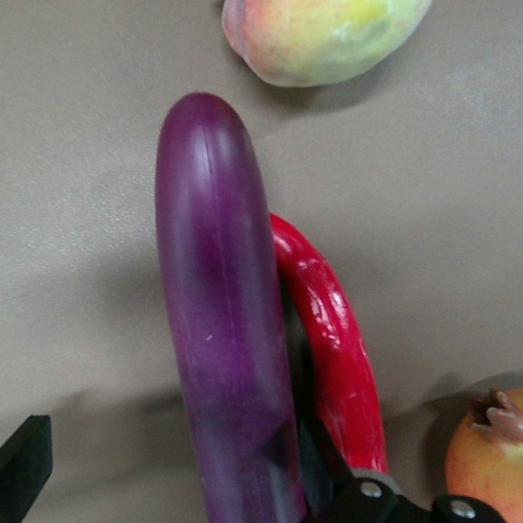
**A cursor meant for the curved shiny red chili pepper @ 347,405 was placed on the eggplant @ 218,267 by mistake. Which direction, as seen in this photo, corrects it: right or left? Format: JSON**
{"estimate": "right"}

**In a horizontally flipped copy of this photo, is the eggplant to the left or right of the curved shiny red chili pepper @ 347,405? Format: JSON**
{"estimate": "right"}

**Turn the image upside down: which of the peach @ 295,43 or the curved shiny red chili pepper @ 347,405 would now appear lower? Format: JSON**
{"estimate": "the peach"}

